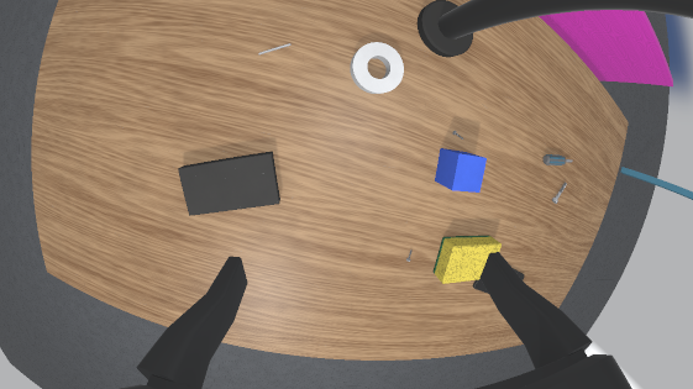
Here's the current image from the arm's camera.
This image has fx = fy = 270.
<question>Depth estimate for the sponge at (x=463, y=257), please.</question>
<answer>approx. 41.3 cm</answer>
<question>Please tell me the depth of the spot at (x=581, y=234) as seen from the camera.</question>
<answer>approx. 54.8 cm</answer>
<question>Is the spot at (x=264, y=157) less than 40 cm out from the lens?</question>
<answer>yes</answer>
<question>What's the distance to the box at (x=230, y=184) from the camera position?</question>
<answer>approx. 32.9 cm</answer>
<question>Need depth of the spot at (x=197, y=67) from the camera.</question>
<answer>approx. 29.2 cm</answer>
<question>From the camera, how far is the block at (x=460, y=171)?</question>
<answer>approx. 34.8 cm</answer>
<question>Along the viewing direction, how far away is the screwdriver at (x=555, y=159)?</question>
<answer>approx. 42.3 cm</answer>
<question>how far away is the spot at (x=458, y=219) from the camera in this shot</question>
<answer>approx. 43.5 cm</answer>
